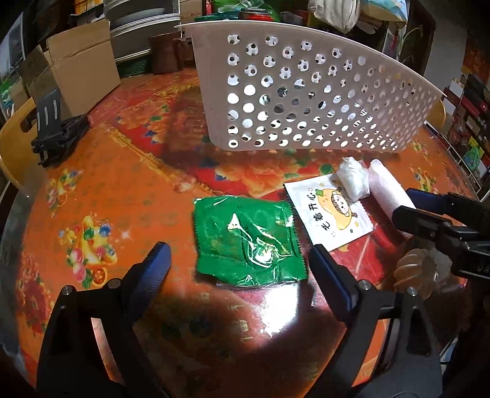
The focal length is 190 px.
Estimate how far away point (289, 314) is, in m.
0.100
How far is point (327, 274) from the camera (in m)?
0.086
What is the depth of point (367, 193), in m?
0.139
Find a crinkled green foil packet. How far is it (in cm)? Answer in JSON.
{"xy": [248, 242], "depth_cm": 11.6}
